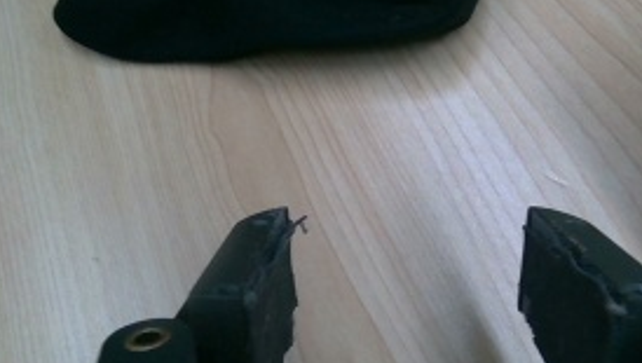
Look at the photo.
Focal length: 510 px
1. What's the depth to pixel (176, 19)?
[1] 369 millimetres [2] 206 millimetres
[2]
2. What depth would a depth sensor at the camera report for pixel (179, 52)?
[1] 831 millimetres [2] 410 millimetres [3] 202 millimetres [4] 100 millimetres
[3]
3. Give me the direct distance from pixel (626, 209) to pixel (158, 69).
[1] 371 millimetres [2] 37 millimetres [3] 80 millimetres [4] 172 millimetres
[4]
